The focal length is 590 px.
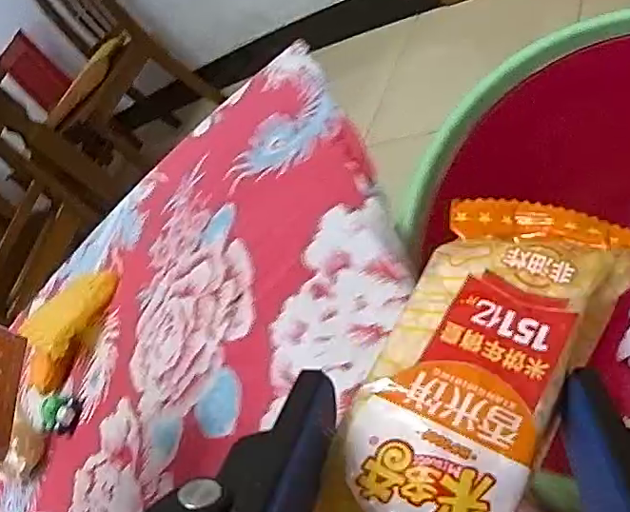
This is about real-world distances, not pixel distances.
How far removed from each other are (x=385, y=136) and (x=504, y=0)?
0.463 metres

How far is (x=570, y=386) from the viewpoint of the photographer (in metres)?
0.103

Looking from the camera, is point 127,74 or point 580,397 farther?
point 127,74

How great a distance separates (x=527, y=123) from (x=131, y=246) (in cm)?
31.5

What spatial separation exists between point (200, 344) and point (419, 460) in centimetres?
23.2

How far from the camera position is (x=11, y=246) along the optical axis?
1215mm

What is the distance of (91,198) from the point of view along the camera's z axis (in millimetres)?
1550

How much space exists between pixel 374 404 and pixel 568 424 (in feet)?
0.123

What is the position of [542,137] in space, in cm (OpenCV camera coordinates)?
(12.4, -6.6, 30.0)

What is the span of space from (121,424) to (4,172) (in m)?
1.279

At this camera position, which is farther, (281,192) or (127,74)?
(127,74)

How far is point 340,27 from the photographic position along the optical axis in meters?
1.665

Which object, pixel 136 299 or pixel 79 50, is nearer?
pixel 136 299

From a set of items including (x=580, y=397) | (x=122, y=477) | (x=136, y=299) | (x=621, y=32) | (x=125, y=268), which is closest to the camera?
(x=580, y=397)

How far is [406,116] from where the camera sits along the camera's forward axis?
4.202 ft

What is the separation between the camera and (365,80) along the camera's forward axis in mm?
1487

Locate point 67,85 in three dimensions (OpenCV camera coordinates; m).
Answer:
(-1.094, -0.701, 2.280)

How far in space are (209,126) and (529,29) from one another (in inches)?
37.98

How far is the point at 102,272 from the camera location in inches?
17.28

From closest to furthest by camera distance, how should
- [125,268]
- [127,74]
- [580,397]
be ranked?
1. [580,397]
2. [125,268]
3. [127,74]

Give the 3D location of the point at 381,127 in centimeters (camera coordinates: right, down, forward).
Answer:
(14.9, -29.9, 132.9)

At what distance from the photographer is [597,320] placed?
11.3 cm

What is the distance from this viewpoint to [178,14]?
1857 mm
